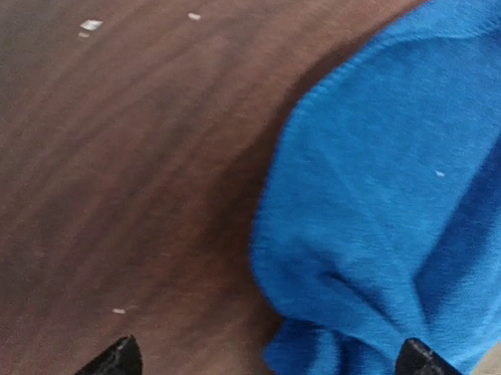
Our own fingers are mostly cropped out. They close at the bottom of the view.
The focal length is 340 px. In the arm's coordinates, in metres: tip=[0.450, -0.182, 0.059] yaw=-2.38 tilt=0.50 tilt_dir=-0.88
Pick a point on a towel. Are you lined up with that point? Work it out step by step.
Towel: pixel (417, 212)
Spot straight below the gripper: (264, 315)
Gap right in the picture ≈ 0.070 m
Gap up in the picture ≈ 0.046 m
Picture right, in the arm's axes = (cos(yaw), sin(yaw)) = (cos(-2.38), sin(-2.38)) = (-0.724, -0.690)
Picture up, in the arm's axes = (-sin(yaw), cos(yaw)) = (0.690, -0.724)
Move = gap right · picture right + gap up · picture up = 0.070 · (-0.724, -0.690) + 0.046 · (0.690, -0.724) = (-0.019, -0.082) m
New position = tip + move = (0.450, -0.182) + (-0.019, -0.082) = (0.431, -0.264) m
Distance to move = √((-0.019)² + (-0.082)²) = 0.084 m
Lined up (within 0.02 m)? 0.084 ≥ 0.02, so no
